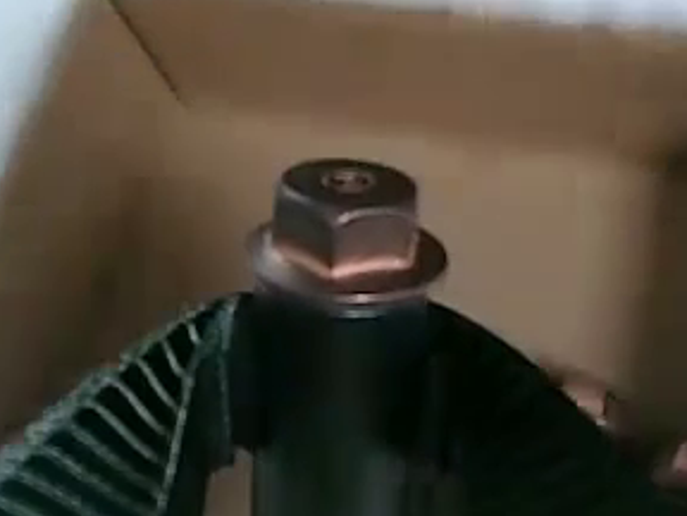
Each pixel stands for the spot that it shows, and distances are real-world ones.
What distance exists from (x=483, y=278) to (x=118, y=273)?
8.4cm

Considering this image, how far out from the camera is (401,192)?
0.12m

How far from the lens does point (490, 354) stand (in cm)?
12.5

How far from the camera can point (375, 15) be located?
0.21m

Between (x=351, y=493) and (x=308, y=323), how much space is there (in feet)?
0.08

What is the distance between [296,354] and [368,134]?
13.6 cm

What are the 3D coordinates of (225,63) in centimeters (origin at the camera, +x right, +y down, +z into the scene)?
(-2.7, -4.4, 24.0)

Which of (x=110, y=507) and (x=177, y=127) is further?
(x=177, y=127)

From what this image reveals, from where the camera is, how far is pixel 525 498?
0.10 metres

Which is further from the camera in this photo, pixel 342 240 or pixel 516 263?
pixel 516 263

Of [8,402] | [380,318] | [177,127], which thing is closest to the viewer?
[380,318]

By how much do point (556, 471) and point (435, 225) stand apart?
0.452ft

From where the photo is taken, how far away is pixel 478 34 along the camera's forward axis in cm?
20.6

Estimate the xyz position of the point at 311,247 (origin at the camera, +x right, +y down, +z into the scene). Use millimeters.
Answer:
(-4, -1, 120)

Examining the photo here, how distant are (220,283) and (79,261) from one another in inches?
1.22

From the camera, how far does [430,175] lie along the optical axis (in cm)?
24.3

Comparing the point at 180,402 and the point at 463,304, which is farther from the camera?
the point at 463,304

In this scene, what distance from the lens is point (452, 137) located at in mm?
242

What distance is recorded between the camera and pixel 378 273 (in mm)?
120

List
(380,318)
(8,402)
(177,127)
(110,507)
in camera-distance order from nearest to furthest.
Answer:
(110,507) < (380,318) < (8,402) < (177,127)

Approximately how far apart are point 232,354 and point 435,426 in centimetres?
2.5

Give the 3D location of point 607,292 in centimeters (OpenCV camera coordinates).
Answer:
(5.5, 0.7, 22.4)

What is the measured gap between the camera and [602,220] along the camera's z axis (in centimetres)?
23.1
